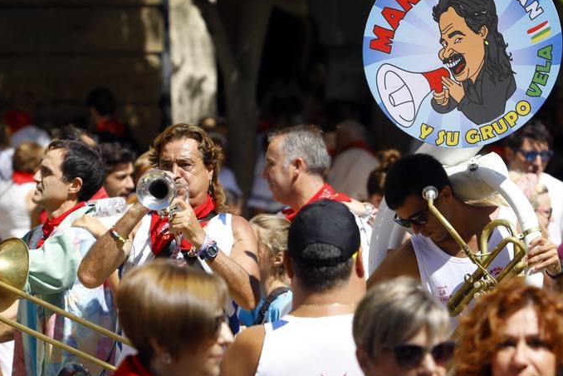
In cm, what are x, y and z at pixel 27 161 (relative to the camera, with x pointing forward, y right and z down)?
(1606, -134, -14)

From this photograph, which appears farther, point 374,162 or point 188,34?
point 188,34

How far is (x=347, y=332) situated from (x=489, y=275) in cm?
189

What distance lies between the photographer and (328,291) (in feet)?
26.4

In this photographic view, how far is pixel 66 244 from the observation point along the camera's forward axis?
1106cm

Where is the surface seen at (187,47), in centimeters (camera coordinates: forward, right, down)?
(2494, -77, -115)

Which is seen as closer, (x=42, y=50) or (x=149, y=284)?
(x=149, y=284)

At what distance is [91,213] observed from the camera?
11.7m

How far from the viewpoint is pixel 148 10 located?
974 inches

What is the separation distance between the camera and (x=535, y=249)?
970 centimetres

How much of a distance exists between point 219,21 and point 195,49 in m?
4.48

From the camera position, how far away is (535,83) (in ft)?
33.8

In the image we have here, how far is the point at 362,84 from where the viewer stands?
3557cm

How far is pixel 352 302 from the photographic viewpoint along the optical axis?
26.8ft

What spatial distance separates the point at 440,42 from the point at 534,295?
3.58 meters

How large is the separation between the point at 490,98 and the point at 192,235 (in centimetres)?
111

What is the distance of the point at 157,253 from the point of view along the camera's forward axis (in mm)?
10964

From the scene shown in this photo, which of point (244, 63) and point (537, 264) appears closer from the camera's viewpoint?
point (537, 264)

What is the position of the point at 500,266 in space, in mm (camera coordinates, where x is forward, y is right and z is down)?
(10093, 727, 261)

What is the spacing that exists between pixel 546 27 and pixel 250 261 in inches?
60.6

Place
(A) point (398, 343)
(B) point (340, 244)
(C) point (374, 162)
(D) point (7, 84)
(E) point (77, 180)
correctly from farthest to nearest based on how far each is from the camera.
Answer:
(D) point (7, 84), (C) point (374, 162), (E) point (77, 180), (B) point (340, 244), (A) point (398, 343)

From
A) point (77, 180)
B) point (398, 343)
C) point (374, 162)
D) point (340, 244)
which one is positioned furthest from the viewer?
point (374, 162)

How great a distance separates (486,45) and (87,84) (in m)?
14.2
